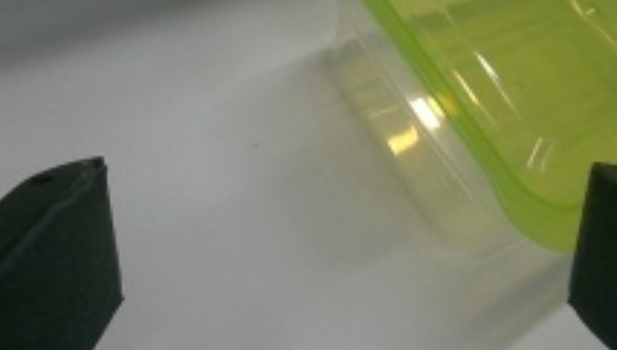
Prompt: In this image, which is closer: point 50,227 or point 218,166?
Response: point 50,227

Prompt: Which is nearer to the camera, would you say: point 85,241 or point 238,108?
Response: point 85,241

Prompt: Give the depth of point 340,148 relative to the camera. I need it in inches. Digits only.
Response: 8.0

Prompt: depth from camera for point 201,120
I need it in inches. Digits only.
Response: 7.6

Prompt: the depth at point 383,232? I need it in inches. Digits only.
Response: 7.6

